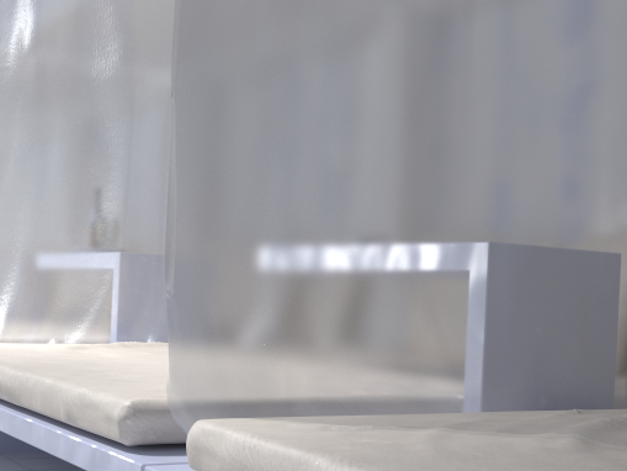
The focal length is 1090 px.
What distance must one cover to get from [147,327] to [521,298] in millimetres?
2264

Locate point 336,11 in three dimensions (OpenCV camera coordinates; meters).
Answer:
(0.05, -0.43, 2.14)

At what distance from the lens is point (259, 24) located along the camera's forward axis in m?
2.05

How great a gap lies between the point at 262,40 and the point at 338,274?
458mm

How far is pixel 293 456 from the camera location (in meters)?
1.50

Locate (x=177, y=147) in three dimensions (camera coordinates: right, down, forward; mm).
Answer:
(-240, -155, 1967)

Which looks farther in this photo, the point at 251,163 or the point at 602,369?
the point at 602,369

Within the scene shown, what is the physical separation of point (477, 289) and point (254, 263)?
541 mm

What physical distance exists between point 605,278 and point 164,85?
2352 millimetres

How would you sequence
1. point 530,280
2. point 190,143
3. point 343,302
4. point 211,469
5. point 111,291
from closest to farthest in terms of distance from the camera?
point 211,469 → point 190,143 → point 343,302 → point 530,280 → point 111,291

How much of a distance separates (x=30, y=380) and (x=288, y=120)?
37.3 inches

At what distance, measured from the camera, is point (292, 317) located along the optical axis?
2072 millimetres

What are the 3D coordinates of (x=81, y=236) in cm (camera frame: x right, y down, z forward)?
(-87, 0, 418)

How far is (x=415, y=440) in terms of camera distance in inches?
61.7

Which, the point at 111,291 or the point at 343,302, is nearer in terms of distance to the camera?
the point at 343,302

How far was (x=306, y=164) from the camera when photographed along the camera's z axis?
2092mm

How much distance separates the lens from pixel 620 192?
256cm

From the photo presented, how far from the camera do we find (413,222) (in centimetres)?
222

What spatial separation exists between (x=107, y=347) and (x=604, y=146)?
6.00ft

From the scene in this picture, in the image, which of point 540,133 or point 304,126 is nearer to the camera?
point 304,126

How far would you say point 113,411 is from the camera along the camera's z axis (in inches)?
81.9

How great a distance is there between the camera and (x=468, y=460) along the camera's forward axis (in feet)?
4.62

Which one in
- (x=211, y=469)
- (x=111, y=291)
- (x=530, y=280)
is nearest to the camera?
(x=211, y=469)
